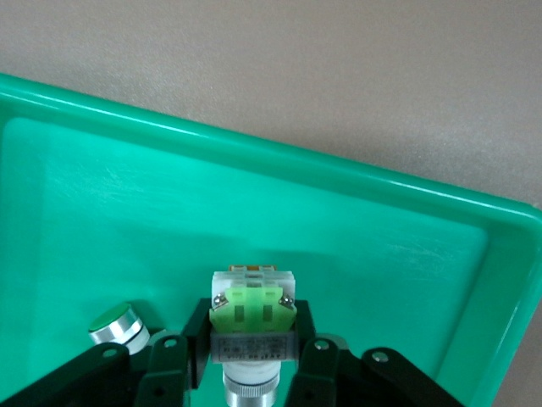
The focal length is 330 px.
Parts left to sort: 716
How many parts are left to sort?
There are 716 parts left to sort.
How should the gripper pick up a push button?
Gently, by its sides.
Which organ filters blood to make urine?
The kidney.
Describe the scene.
A shiny green tray sits on a plain greyish-beige surface. Black gripper fingers reach in from the bottom edge around a switch part with a bright green section and a silver collar. Another part with a green cap and a silver ring lies to the left.
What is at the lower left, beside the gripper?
It is a small part with a green cap and a silver ring, which looks like a push button.
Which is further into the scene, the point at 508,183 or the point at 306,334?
point at 508,183
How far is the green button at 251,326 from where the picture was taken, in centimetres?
14.3
